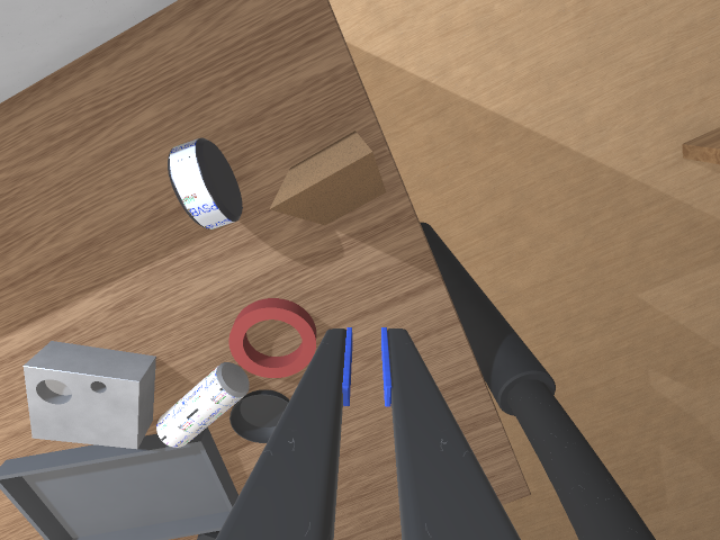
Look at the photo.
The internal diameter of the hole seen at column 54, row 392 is 3.9 cm.
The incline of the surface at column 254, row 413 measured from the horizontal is 0 degrees.
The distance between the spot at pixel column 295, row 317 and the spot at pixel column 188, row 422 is 20.2 cm.
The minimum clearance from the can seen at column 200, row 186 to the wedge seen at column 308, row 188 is 6.0 cm.
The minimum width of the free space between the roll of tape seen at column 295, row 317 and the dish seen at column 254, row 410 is 2.8 cm.
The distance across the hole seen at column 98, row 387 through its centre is 1.8 cm.
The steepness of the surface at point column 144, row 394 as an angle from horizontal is 89 degrees.
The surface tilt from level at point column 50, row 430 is 0 degrees.
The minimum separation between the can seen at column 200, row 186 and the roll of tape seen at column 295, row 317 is 11.7 cm.
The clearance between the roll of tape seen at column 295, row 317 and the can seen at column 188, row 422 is 1.6 cm.
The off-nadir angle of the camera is 25 degrees.
